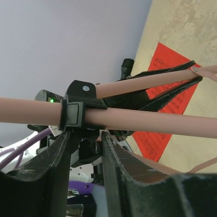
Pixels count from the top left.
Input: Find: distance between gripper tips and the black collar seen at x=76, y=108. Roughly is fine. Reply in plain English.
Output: The gap is 3 centimeters.
